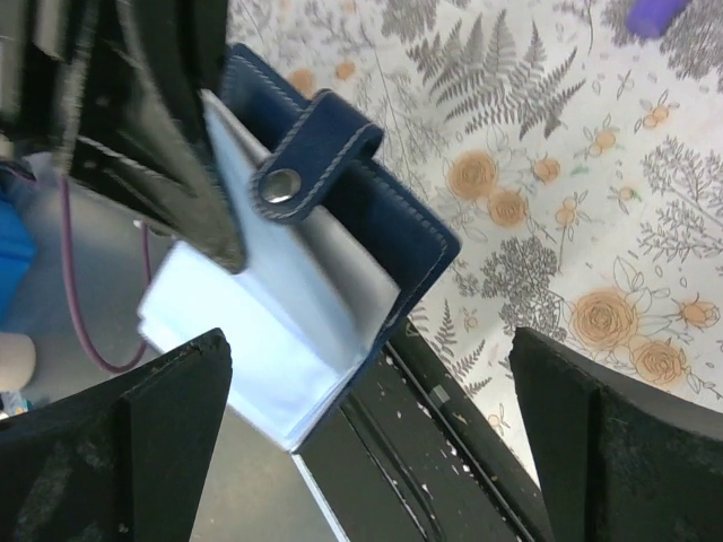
(1) So how far away from us is the spot at (713, 94) in this picture?
(a) 31.4 centimetres
(b) 22.4 centimetres
Solution: a
(2) Give me the depth of the spot at (150, 468).
(a) 9.6 centimetres
(b) 17.6 centimetres
Solution: a
(3) Give the 3D distance separating the spot at (558, 239) and the spot at (20, 359).
(a) 66.6 centimetres
(b) 377.8 centimetres
(c) 211.8 centimetres
(d) 118.7 centimetres
Solution: a
(4) How far away from the viewer does the spot at (20, 359) sit?
(a) 63.7 centimetres
(b) 133.3 centimetres
Solution: a
(5) How far off is the spot at (558, 239) from whoever took this picture?
(a) 61.7 centimetres
(b) 109.1 centimetres
(c) 34.9 centimetres
Solution: c
(6) Tell me the distance from the viewpoint to the spot at (181, 426).
(a) 2.5 centimetres
(b) 1.2 centimetres
(c) 11.1 centimetres
(d) 5.3 centimetres
Solution: c
